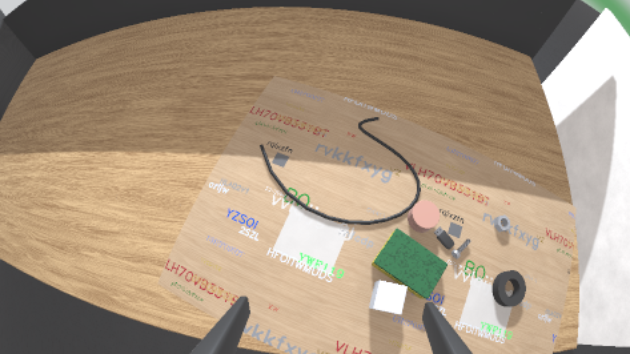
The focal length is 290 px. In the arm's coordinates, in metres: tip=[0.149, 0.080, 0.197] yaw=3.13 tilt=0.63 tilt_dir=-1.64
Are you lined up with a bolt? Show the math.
Bolt: pixel (460, 249)
Spot straight below the gripper: (328, 302)
Error right in the image ≈ 0.202 m
Error up in the image ≈ 0.082 m
Image right, in the arm's axes = (cos(yaw), sin(yaw)) = (cos(3.13), sin(3.13)) = (-1.000, 0.012)
Image up, in the arm's axes = (-sin(yaw), cos(yaw)) = (-0.012, -1.000)
Move = error right · image right + error up · image up = 0.202 · (-1.000, 0.012) + 0.082 · (-0.012, -1.000) = (-0.203, -0.080) m
Target = tip + move = (0.149, 0.080) + (-0.203, -0.080) = (-0.054, 0.000) m
Length of the move = √((-0.203)² + (-0.080)²) = 0.218 m
Lined up (within 0.02 m)? 0.218 ≥ 0.02, so no
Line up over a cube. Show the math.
Cube: pixel (388, 297)
Spot straight below the gripper: (328, 302)
Error right in the image ≈ 0.078 m
Error up in the image ≈ 0.010 m
Image right, in the arm's axes = (cos(yaw), sin(yaw)) = (cos(3.13), sin(3.13)) = (-1.000, 0.012)
Image up, in the arm's axes = (-sin(yaw), cos(yaw)) = (-0.012, -1.000)
Move = error right · image right + error up · image up = 0.078 · (-1.000, 0.012) + 0.010 · (-0.012, -1.000) = (-0.078, -0.009) m
Target = tip + move = (0.149, 0.080) + (-0.078, -0.009) = (0.071, 0.071) m
Length of the move = √((-0.078)² + (-0.009)²) = 0.079 m
Already lined up (within 0.02 m)? 0.079 ≥ 0.02, so no
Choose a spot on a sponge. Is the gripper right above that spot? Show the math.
Sponge: pixel (409, 264)
Spot straight below the gripper: (328, 302)
Error right in the image ≈ 0.111 m
Error up in the image ≈ 0.056 m
Image right, in the arm's axes = (cos(yaw), sin(yaw)) = (cos(3.13), sin(3.13)) = (-1.000, 0.012)
Image up, in the arm's axes = (-sin(yaw), cos(yaw)) = (-0.012, -1.000)
Move = error right · image right + error up · image up = 0.111 · (-1.000, 0.012) + 0.056 · (-0.012, -1.000) = (-0.112, -0.055) m
Target = tip + move = (0.149, 0.080) + (-0.112, -0.055) = (0.037, 0.025) m
Length of the move = √((-0.112)² + (-0.055)²) = 0.125 m
Lined up (within 0.02 m)? 0.125 ≥ 0.02, so no
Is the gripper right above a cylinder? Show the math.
Cylinder: pixel (424, 216)
Spot straight below the gripper: (328, 302)
Error right in the image ≈ 0.136 m
Error up in the image ≈ 0.129 m
Image right, in the arm's axes = (cos(yaw), sin(yaw)) = (cos(3.13), sin(3.13)) = (-1.000, 0.012)
Image up, in the arm's axes = (-sin(yaw), cos(yaw)) = (-0.012, -1.000)
Move = error right · image right + error up · image up = 0.136 · (-1.000, 0.012) + 0.129 · (-0.012, -1.000) = (-0.138, -0.127) m
Target = tip + move = (0.149, 0.080) + (-0.138, -0.127) = (0.011, -0.047) m
Length of the move = √((-0.138)² + (-0.127)²) = 0.188 m
Lined up (within 0.02 m)? 0.188 ≥ 0.02, so no
